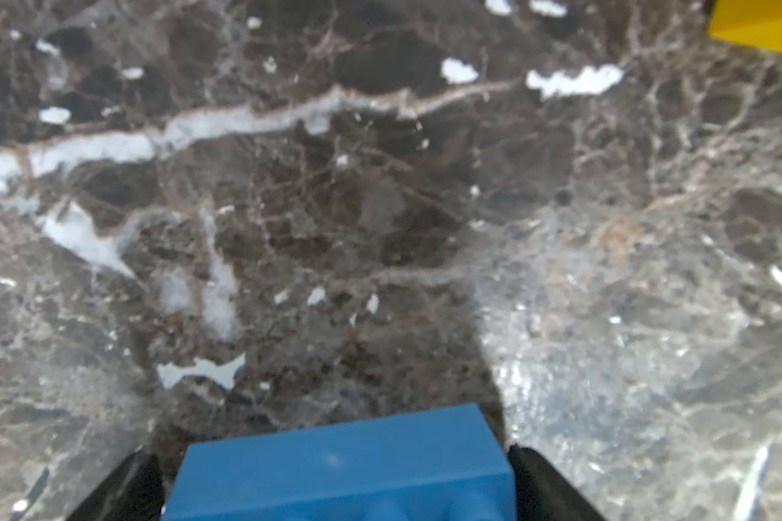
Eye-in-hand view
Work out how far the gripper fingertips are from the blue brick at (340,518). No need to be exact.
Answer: The fingertips are 2cm from the blue brick at (340,518).
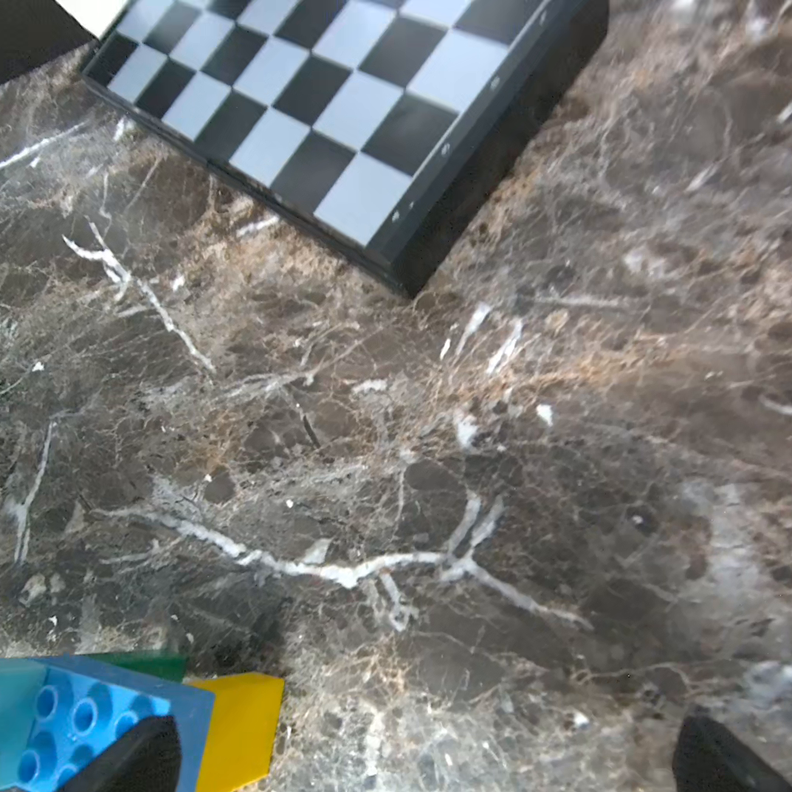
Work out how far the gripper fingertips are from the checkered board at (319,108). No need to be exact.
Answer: The fingertips are 24cm from the checkered board at (319,108).
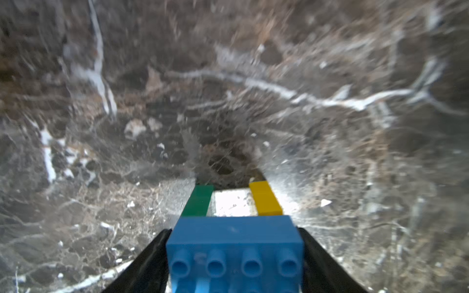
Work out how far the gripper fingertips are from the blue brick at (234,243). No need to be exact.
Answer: The fingertips are 2cm from the blue brick at (234,243).
